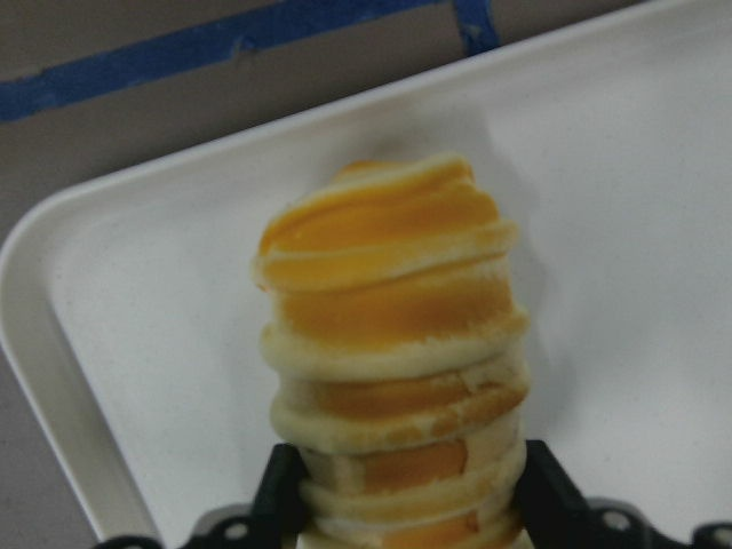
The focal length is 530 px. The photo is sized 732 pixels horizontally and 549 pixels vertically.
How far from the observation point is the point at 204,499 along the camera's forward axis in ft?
0.548

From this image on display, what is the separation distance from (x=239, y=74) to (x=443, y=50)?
55 millimetres

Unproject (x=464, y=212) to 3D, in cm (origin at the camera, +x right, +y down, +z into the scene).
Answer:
(2.1, -1.4, 11.5)

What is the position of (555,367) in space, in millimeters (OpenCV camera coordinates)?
(58, 28, 164)

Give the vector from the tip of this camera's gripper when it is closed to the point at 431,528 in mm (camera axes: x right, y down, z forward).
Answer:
(1, -4, -48)

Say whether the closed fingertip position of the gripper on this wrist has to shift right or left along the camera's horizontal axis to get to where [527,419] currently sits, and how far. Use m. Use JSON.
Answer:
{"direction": "right", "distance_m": 0.038}

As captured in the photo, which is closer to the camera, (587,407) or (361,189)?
(361,189)

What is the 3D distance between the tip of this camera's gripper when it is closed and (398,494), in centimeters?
5.0

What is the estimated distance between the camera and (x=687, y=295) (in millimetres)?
161

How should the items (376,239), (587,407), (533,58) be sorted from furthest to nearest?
(587,407), (533,58), (376,239)

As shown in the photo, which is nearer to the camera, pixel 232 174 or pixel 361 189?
pixel 361 189

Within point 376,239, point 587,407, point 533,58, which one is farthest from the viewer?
point 587,407

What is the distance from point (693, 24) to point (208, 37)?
129 mm

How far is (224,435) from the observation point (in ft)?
0.533

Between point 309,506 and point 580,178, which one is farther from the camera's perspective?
point 580,178

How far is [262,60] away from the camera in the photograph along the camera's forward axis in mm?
141

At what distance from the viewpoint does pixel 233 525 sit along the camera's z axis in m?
0.108

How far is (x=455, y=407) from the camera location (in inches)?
4.39

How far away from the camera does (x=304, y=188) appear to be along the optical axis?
5.79 inches

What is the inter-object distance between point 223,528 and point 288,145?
0.307ft

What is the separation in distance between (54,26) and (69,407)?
0.104 metres

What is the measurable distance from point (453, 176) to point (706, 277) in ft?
0.315

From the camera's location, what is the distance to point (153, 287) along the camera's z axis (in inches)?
5.95

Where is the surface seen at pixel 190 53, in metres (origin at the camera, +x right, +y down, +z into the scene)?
(-0.047, -0.059, 0.139)

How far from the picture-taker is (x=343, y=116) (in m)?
0.140

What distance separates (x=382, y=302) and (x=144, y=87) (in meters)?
0.089

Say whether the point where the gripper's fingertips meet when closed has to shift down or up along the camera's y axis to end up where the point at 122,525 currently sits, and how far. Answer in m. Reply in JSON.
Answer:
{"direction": "down", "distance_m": 0.019}
